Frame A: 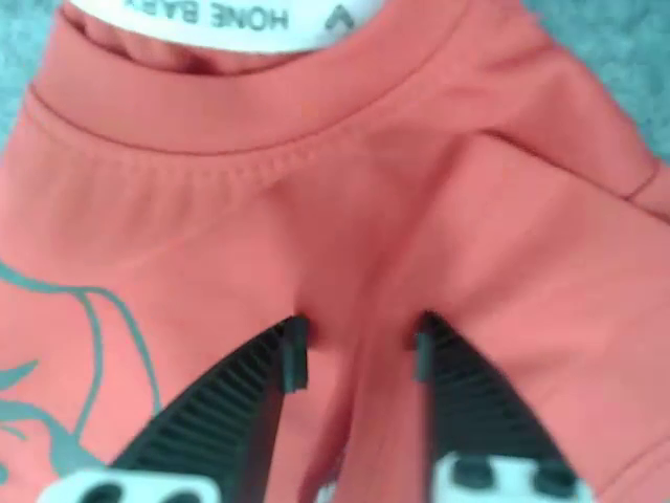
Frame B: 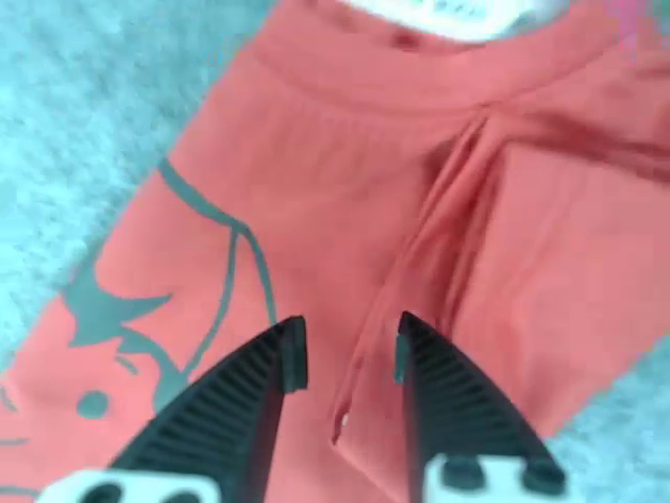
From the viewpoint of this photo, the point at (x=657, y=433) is 15.3 centimetres away.
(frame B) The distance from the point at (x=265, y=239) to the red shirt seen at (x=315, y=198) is 2.1 centimetres.
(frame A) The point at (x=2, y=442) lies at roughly 14.1 centimetres from the camera.
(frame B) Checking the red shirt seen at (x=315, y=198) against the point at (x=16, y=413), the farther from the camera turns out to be the point at (x=16, y=413).
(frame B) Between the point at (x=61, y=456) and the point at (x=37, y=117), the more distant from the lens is the point at (x=61, y=456).
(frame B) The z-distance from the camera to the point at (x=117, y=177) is 14.5 centimetres.
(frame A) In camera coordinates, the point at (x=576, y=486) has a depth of 7.6 centimetres.
